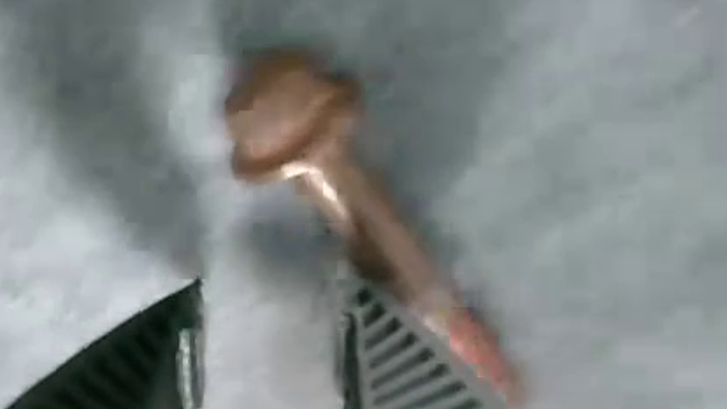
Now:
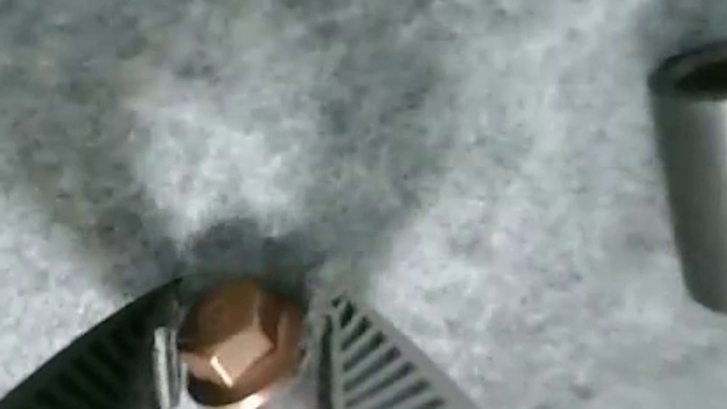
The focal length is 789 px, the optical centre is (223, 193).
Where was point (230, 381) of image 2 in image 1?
moved
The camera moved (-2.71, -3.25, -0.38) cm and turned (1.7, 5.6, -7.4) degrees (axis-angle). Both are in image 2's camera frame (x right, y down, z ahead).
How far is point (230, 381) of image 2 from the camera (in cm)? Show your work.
In image 1: it moved, so can't triangulate
Estimated depth ≈ 11.3 cm
